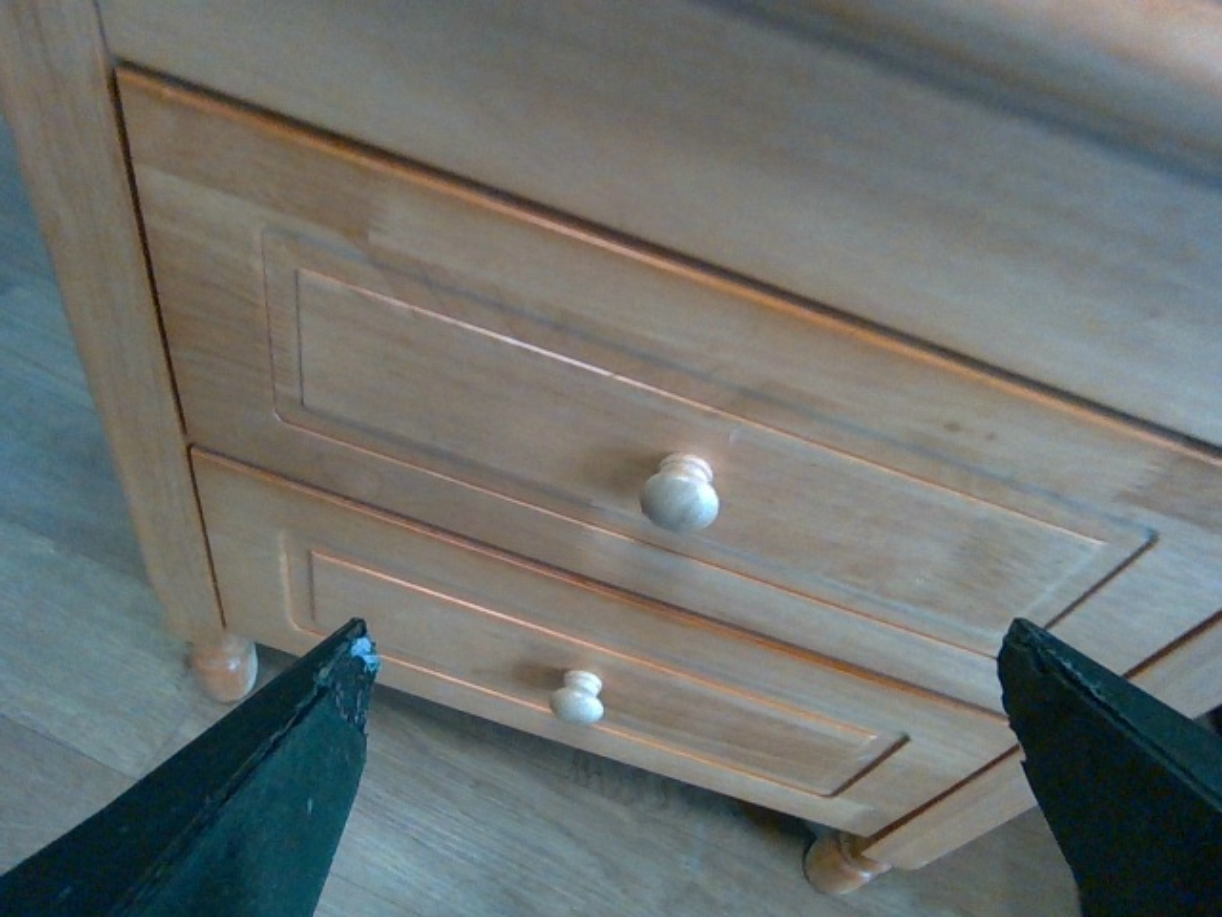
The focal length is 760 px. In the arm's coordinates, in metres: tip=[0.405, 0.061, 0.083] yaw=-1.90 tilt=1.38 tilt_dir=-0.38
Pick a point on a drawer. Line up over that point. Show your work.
Drawer: pixel (482, 631)
Spot straight below the gripper: below the picture
Error right in the picture: about -0.019 m
Error up in the picture: about 0.153 m
Picture right, in the arm's axes = (cos(yaw), sin(yaw)) = (cos(-1.90), sin(-1.90)) = (-0.323, -0.946)
Picture up, in the arm's axes = (-sin(yaw), cos(yaw)) = (0.946, -0.323)
Move = error right * picture right + error up * picture up = -0.019 * (-0.323, -0.946) + 0.153 * (0.946, -0.323) = (0.151, -0.031) m
Target = tip + move = (0.405, 0.061) + (0.151, -0.031) = (0.556, 0.030) m
Length of the move = sqrt(0.151^2 + (-0.031)^2) = 0.154 m
Lined up before moving (within 0.02 m)? 0.154 >= 0.02, so no
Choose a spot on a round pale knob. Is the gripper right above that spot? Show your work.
Round pale knob: pixel (680, 501)
Spot straight below the gripper: below the picture
Error right in the picture: about 0.032 m
Error up in the picture: about 0.111 m
Picture right, in the arm's axes = (cos(yaw), sin(yaw)) = (cos(-1.90), sin(-1.90)) = (-0.323, -0.946)
Picture up, in the arm's axes = (-sin(yaw), cos(yaw)) = (0.946, -0.323)
Move = error right * picture right + error up * picture up = 0.032 * (-0.323, -0.946) + 0.111 * (0.946, -0.323) = (0.095, -0.066) m
Target = tip + move = (0.405, 0.061) + (0.095, -0.066) = (0.500, -0.005) m
Length of the move = sqrt(0.095^2 + (-0.066)^2) = 0.116 m
Lined up (within 0.02 m)? 0.116 >= 0.02, so no
